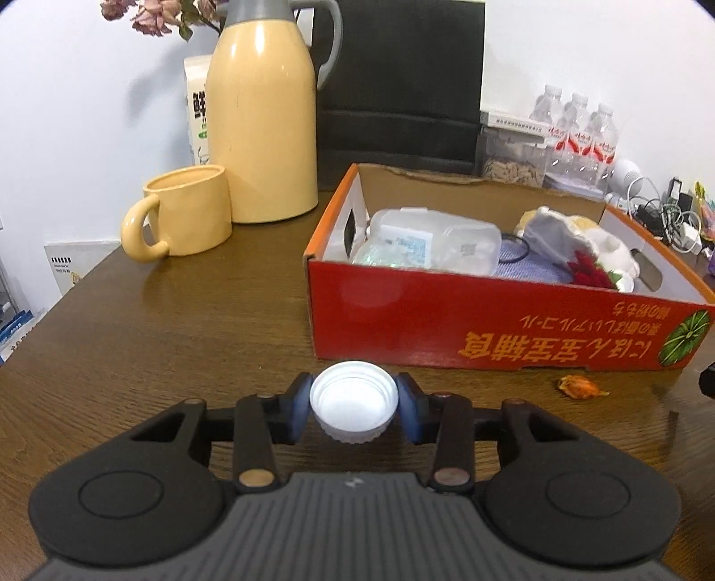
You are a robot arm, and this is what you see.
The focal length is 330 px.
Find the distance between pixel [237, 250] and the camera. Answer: About 33.2 centimeters.
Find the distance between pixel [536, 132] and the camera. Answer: About 38.3 centimeters.
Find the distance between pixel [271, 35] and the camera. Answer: About 28.0 centimeters.
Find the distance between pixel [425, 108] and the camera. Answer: About 42.6 centimeters.
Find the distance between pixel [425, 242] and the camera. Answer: About 20.9 centimeters.
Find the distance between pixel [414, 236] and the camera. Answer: About 21.7 centimeters.
